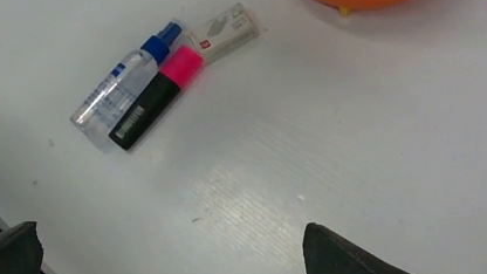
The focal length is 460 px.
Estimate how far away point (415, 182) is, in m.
0.327
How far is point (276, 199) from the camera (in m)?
0.353
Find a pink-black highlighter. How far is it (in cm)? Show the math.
Location: (184, 64)
Opposite edges: (119, 146), (194, 52)
Span in pixels = √((194 - 119)² + (146 - 52)²) = 120 px
Physical span ≈ 10.5 cm
Distance from the camera = focal length · physical span / span in pixels = 460 · 10.5 / 120 = 40.2 cm
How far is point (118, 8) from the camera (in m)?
0.461
